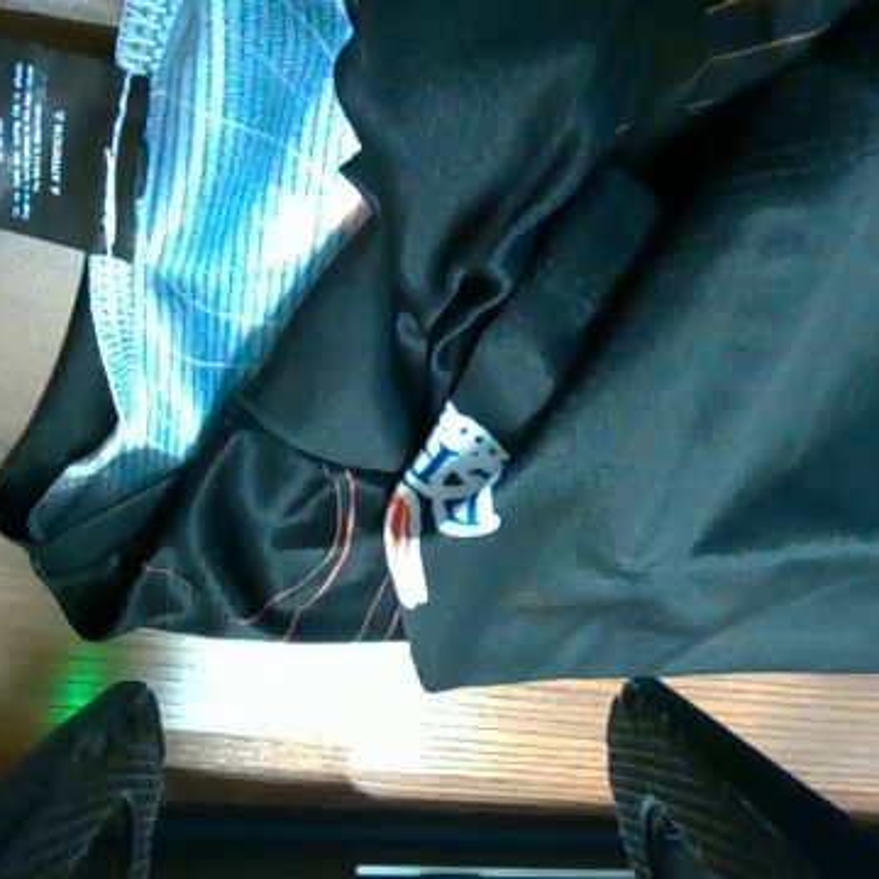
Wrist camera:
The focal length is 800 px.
The distance separating the black fabric @ (758,267) from the fingertips is 9 cm.
